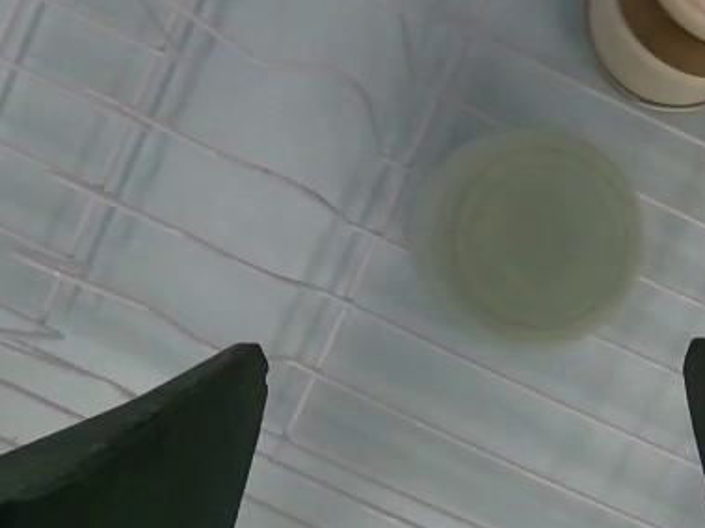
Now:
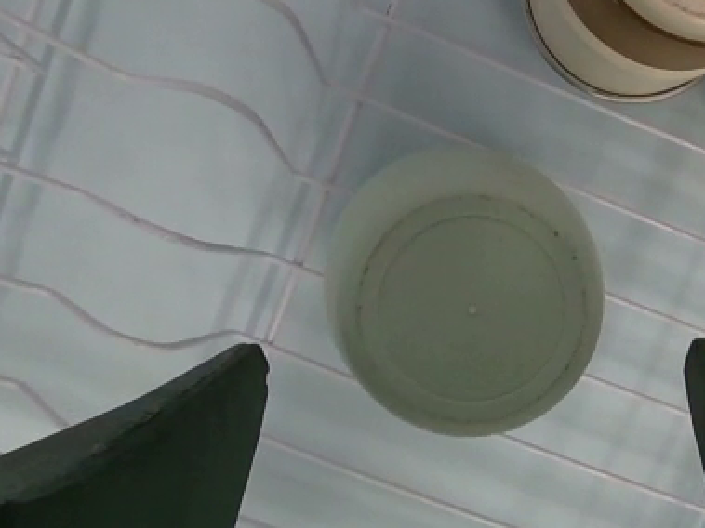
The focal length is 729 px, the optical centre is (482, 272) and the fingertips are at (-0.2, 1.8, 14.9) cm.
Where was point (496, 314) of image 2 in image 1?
[559, 242]
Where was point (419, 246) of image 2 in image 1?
[503, 184]
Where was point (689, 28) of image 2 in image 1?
out of view
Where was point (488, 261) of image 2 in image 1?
[555, 201]
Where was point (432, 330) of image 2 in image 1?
[509, 251]
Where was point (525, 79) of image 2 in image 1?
[581, 87]
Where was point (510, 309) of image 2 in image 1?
[570, 239]
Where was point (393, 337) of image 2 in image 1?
[478, 260]
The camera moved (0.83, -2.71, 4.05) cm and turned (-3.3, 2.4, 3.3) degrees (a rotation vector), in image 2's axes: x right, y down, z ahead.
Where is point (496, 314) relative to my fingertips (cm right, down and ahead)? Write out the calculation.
Match in image 1: (559, 242)
Lens distortion: small
Without the rotation = (559, 242) rotated by (3.3, -2.4, -3.3) degrees = (525, 196)
Disparity in y = 196 - 314 = -118 px
Pixels from centre = 196 - 272 = -76 px
Depth = (focal length * move down - pixels from centre * move ahead) / disparity = (729 * (-2.71) - (-76) * 4.05) / (-118) = (-1975.59 - (-307.8)) / (-118) = -1667.79 / (-118) = 14.1 cm
Right of the camera = (x - centre x) * depth / focal length = (496 - 482) * 14.1 / 729 = 0.3 cm
Down from the camera = (y - centre y) * depth / focal length = (314 - 272) * 14.1 / 729 = 0.8 cm
From the fingertips = (right, down, depth) - fingertips = (0.3, 0.8, 14.1) - (-0.2, 1.8, 14.9) = (0.5, -1.0, -0.8) cm
Between the fingers? maybe
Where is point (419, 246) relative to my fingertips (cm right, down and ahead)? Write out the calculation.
Match in image 1: (503, 184)
Lens distortion: small
Without the rotation = (503, 184) rotated by (3.3, -2.4, -3.3) degrees = (466, 141)
Disparity in y = 141 - 246 = -105 px
Pixels from centre = 141 - 272 = -131 px
Depth = (focal length * move down - pixels from centre * move ahead) / disparity = (729 * (-2.71) - (-131) * 4.05) / (-105) = (-1975.59 - (-530.55)) / (-105) = -1445.04 / (-105) = 13.8 cm
Right of the camera = (x - centre x) * depth / focal length = (419 - 482) * 13.8 / 729 = -1.2 cm
Down from the camera = (y - centre y) * depth / focal length = (246 - 272) * 13.8 / 729 = -0.5 cm
From the fingertips = (right, down, depth) - fingertips = (-1.2, -0.5, 13.8) - (-0.2, 1.8, 14.9) = (-1.0, -2.3, -1.1) cm
Between the fingers? no
